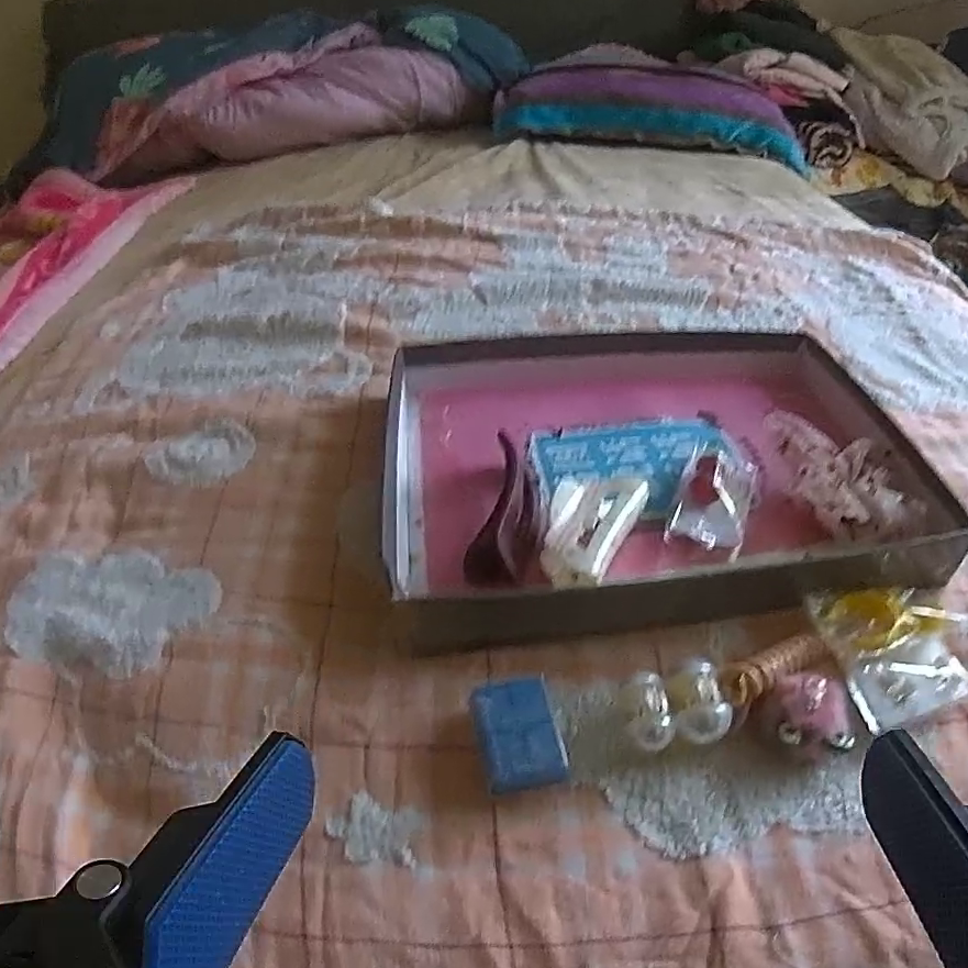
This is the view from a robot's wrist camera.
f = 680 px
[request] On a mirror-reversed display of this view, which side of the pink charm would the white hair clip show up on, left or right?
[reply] right
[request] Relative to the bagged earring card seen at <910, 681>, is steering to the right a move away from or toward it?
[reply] toward
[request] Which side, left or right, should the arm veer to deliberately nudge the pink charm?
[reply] right
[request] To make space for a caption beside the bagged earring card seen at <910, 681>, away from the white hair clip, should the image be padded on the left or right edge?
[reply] right
